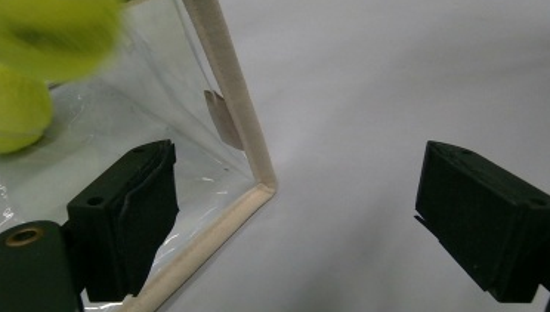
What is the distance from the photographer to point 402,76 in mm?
241

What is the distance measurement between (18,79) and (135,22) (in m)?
0.206

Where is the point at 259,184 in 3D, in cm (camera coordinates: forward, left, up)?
(17.5, 0.8, -1.5)

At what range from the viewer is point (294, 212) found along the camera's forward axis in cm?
16.5

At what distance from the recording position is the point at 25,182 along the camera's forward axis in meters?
0.205

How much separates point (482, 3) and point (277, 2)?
0.698 feet

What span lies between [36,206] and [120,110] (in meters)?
0.093

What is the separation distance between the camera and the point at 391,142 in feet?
0.633

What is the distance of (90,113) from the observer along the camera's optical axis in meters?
0.253

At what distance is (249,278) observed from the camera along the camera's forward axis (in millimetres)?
143

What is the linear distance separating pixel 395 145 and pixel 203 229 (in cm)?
12.0

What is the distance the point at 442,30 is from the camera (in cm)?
28.4

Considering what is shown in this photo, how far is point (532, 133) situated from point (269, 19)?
0.256 metres

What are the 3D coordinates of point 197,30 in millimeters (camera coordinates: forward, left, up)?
(117, 28, 46)

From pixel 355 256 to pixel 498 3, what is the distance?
0.312 m

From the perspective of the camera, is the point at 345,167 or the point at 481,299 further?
the point at 345,167

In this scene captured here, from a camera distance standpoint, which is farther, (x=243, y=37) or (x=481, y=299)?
(x=243, y=37)

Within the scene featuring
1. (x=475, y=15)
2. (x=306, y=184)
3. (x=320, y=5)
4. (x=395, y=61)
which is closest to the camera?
(x=306, y=184)

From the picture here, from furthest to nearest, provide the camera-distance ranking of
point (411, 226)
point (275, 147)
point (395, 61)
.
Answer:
point (395, 61) > point (275, 147) > point (411, 226)

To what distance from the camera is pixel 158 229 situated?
0.087 m

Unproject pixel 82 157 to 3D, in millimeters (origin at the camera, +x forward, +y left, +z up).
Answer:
(215, 130, -1)

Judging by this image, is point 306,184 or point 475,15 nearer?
point 306,184

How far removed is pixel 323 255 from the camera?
0.147 meters
